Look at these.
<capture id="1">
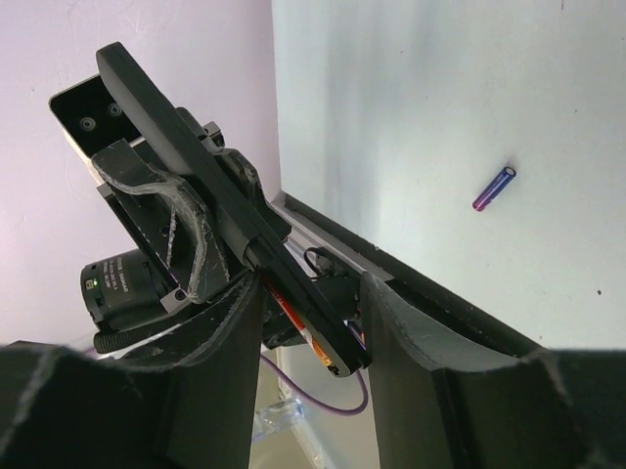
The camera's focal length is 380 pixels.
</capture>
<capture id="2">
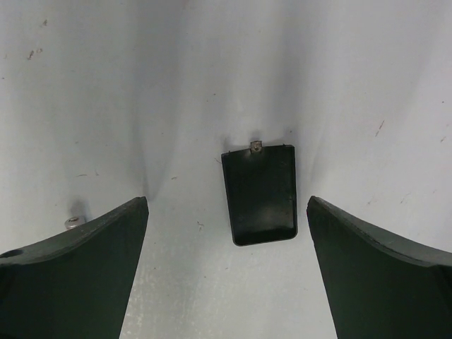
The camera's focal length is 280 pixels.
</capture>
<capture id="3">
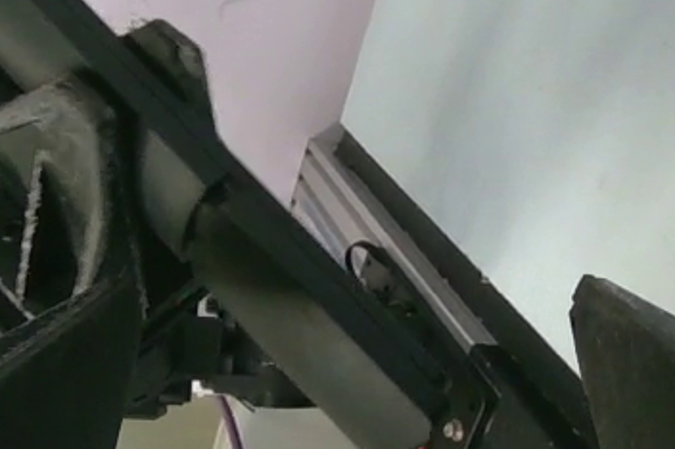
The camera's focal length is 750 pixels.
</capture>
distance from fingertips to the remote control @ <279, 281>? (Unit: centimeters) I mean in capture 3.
Approximately 2.3 centimetres
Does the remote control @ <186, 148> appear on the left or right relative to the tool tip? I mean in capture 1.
Left
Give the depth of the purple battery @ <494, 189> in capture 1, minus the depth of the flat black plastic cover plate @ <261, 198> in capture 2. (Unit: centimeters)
13.7 centimetres
